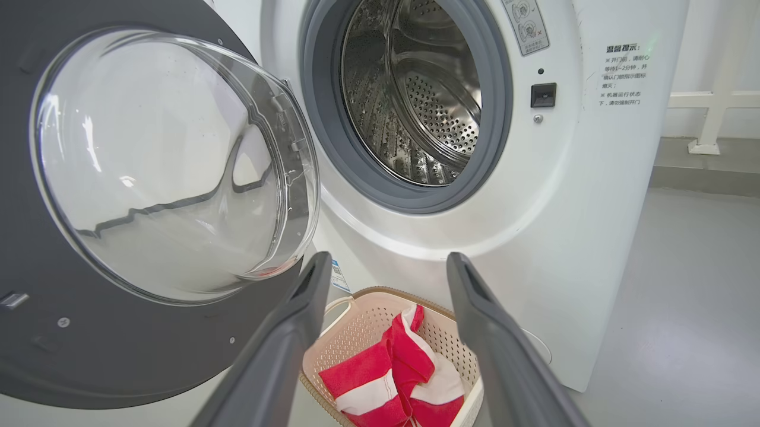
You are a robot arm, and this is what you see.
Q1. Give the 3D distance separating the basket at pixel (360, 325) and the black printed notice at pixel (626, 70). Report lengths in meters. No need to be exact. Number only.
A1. 0.56

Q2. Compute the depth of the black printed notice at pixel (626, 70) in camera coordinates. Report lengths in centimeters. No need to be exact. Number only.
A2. 23

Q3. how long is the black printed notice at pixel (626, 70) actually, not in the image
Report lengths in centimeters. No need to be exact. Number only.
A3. 5

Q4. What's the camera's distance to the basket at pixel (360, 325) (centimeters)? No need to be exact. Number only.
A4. 62

